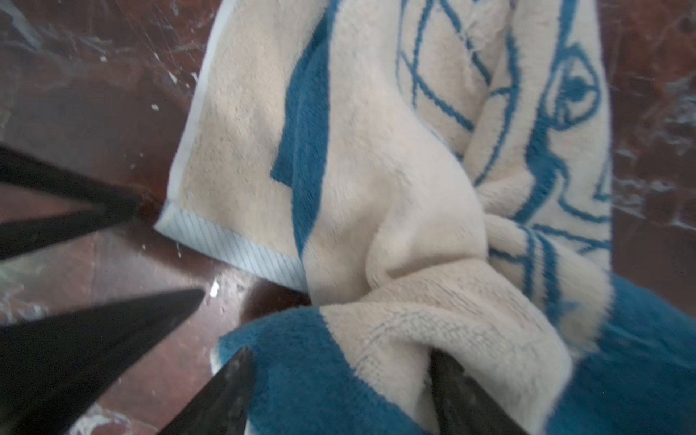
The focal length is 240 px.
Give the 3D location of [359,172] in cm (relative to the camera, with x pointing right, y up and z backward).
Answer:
(0.9, 1.9, -10.5)

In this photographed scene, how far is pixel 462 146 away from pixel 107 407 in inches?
10.08

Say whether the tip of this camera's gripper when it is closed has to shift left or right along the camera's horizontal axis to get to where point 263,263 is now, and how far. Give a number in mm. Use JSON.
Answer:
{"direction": "left", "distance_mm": 43}

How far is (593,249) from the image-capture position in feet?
0.449

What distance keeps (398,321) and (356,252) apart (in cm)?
4.0

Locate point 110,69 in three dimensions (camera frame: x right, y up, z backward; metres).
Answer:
(-0.115, 0.071, -0.123)

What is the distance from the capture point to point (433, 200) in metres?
0.099

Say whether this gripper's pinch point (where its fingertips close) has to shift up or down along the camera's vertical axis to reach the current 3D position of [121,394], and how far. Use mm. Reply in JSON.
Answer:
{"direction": "down", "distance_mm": 49}

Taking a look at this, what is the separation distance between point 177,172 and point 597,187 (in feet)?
0.741

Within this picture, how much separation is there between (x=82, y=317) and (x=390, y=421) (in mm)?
96

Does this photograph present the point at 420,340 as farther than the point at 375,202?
No

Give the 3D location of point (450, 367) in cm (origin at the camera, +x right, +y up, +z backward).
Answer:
(3.6, -4.6, -8.0)

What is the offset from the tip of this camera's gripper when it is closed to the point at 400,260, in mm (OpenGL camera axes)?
(27, 34, -8)

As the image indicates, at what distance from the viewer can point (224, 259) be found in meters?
0.141

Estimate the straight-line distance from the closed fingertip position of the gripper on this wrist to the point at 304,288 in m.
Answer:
0.057

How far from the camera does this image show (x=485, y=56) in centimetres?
13.4

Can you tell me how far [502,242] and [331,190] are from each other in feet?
0.265

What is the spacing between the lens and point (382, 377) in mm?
79

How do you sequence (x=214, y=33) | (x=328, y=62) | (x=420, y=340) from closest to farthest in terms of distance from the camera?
(x=420, y=340) < (x=328, y=62) < (x=214, y=33)

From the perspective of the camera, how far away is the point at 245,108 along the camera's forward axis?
0.428ft

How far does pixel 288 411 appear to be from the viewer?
3.24 inches

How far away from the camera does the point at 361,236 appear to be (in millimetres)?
112

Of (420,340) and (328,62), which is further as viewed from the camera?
(328,62)

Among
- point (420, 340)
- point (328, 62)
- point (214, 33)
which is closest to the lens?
point (420, 340)

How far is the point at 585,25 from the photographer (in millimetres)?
120

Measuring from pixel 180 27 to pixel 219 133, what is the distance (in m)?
0.050

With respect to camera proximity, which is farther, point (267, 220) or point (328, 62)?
point (267, 220)
